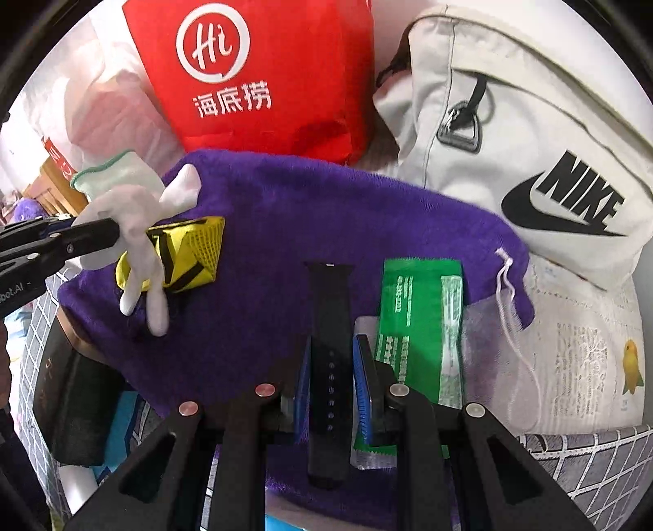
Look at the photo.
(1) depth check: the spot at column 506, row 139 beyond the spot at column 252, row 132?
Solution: No.
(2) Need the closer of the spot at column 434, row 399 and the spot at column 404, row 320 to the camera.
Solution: The spot at column 434, row 399.
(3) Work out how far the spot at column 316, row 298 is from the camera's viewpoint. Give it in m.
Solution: 0.134 m.
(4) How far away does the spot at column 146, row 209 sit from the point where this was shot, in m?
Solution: 0.130 m.
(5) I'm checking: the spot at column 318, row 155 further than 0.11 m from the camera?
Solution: Yes.
